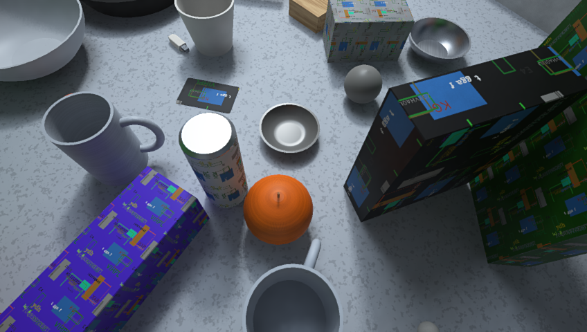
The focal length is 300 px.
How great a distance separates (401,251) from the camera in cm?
37.0

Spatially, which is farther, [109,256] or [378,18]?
[378,18]

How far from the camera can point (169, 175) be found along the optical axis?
0.404m

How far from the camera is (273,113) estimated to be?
0.443 m

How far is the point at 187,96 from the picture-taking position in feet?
1.533

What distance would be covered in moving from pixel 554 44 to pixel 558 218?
0.169 m

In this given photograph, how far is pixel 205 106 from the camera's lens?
0.460m

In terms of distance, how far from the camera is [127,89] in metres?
0.469

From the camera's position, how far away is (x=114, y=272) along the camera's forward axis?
0.281 metres

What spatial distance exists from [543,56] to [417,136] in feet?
0.499

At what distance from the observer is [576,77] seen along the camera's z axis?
0.832ft

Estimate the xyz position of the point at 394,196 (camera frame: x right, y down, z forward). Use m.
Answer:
(0.109, 0.032, 0.326)

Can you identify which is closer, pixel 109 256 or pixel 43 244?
pixel 109 256

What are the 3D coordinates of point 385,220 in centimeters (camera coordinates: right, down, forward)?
(11.9, 7.0, 38.8)

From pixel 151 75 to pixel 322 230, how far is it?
0.365 metres

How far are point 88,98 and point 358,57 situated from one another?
1.302ft

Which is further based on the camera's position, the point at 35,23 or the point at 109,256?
the point at 35,23
